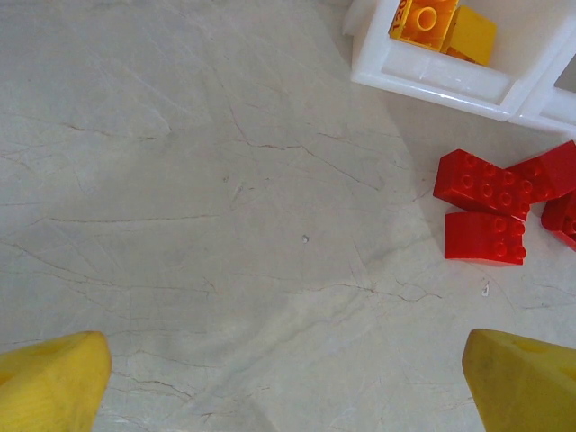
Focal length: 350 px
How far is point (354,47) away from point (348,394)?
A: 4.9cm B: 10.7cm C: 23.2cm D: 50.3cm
C
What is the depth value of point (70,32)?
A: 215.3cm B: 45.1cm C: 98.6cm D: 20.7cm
D
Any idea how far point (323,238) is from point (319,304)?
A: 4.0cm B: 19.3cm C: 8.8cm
A
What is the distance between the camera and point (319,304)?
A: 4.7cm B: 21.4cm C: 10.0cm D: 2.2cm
B
